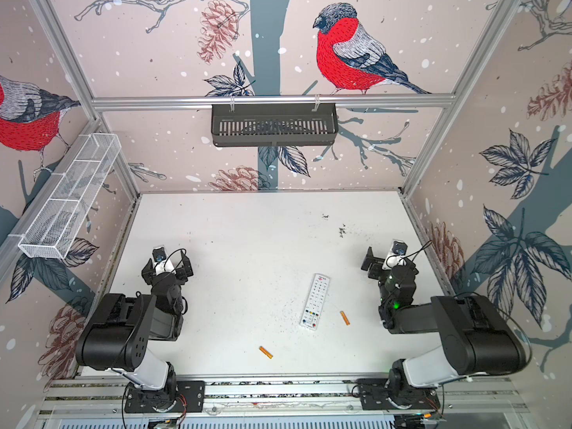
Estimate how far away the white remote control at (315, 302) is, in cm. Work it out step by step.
Actual span ~ 17.7 cm
Opposite edges: (309, 328), (321, 275)
Span in pixels = sqrt((321 - 309)**2 + (328 - 275)**2) = 54 px
Focal length ~ 280 px
Distance from the camera = focal length * actual span / span in pixels = 280 * 17.7 / 54 = 91.8 cm
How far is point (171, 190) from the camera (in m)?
1.283
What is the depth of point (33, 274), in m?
0.736
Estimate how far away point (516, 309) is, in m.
0.737
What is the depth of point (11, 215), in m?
0.682
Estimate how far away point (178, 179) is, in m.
1.253
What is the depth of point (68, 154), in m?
0.860
